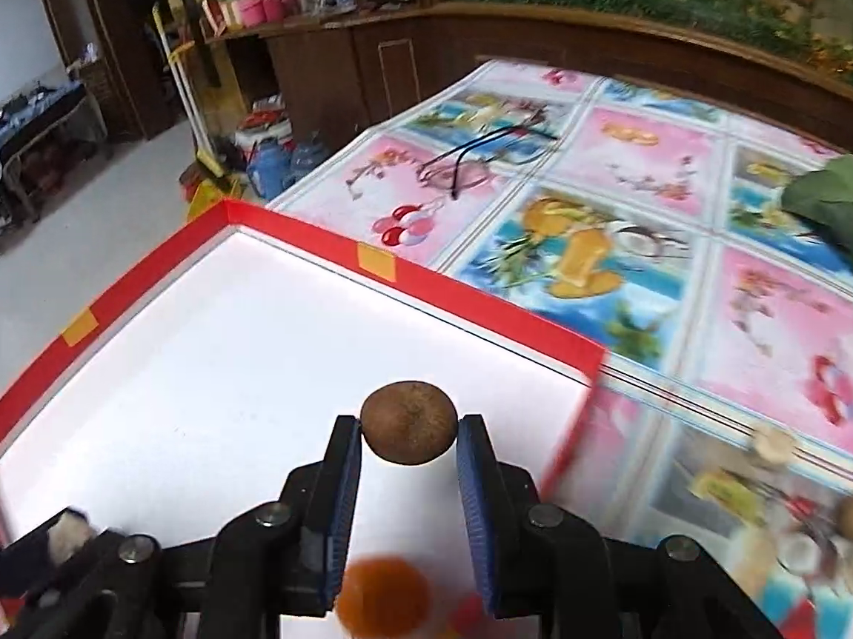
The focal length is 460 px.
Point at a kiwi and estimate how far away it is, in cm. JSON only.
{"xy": [408, 420], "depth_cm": 11.4}
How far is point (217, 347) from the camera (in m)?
0.23
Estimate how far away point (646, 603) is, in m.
0.06
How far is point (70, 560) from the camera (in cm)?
11.0
